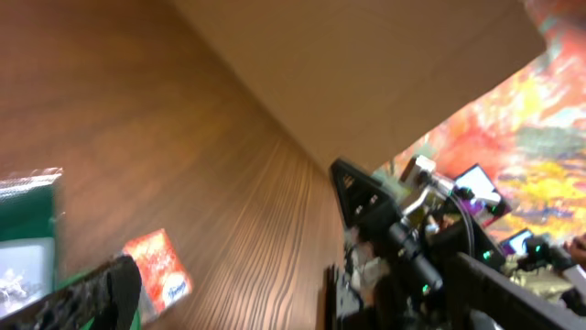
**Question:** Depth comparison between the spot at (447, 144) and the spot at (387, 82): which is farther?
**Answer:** spot at (447, 144)

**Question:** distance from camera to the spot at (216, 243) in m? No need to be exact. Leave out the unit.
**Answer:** 0.41

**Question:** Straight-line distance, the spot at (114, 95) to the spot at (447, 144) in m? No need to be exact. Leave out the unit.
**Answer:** 2.44

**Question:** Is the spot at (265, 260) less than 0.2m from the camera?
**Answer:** No

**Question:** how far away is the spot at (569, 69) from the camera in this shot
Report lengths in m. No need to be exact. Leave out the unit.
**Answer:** 2.03

